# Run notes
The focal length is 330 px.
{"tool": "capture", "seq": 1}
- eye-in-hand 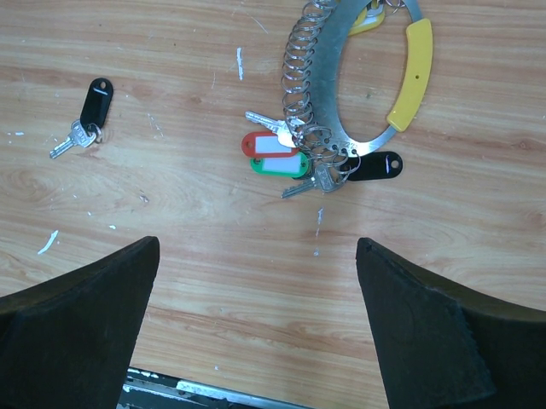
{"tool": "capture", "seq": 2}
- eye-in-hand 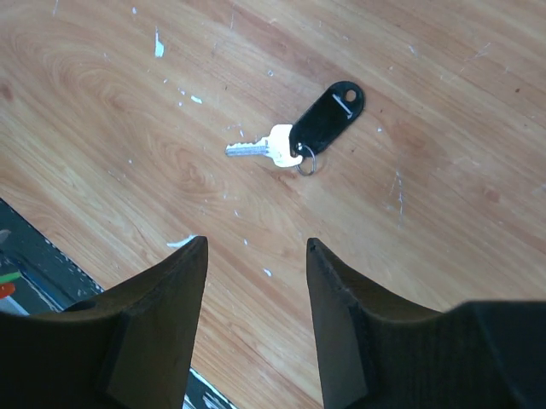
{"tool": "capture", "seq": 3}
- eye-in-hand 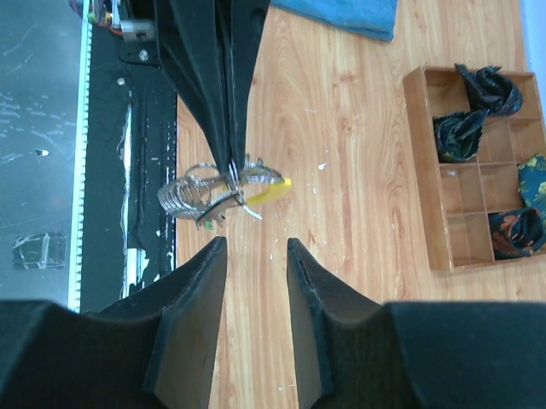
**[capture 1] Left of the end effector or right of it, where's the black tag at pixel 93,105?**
left

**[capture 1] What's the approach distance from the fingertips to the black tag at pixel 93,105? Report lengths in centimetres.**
about 17.4 centimetres

